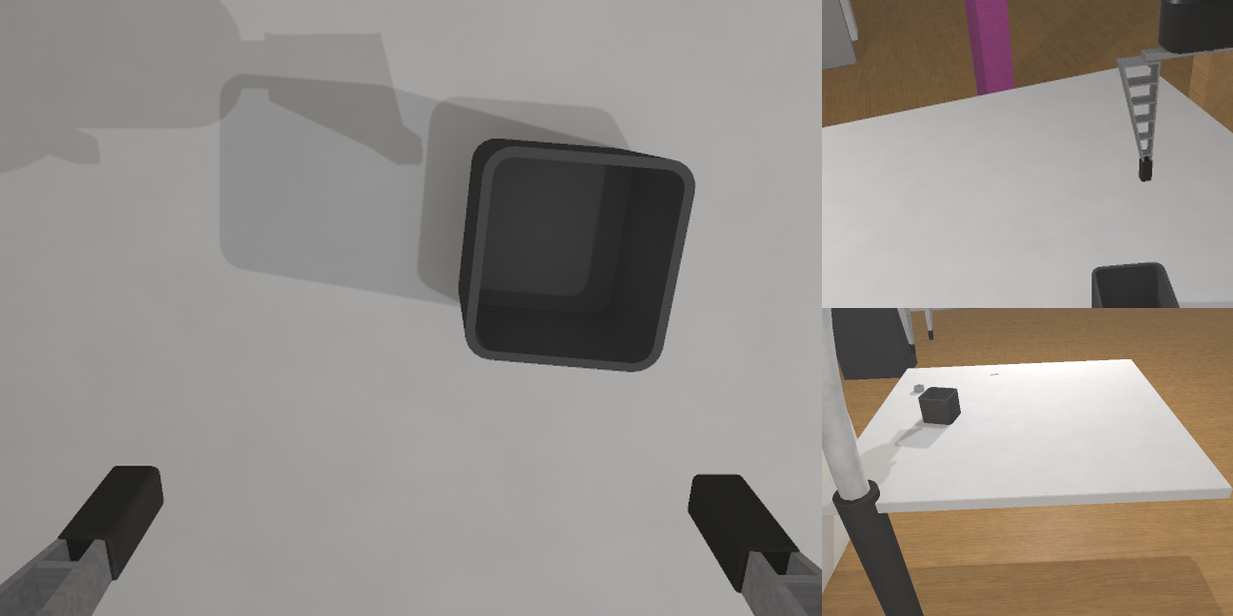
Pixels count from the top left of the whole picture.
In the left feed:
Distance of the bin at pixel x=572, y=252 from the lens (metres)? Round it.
0.35 m.
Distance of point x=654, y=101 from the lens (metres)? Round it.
0.33 m.
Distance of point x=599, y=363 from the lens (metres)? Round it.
0.29 m.
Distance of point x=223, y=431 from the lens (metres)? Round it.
0.39 m.
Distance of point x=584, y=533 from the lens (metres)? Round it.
0.40 m.
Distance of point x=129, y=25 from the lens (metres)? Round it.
0.32 m.
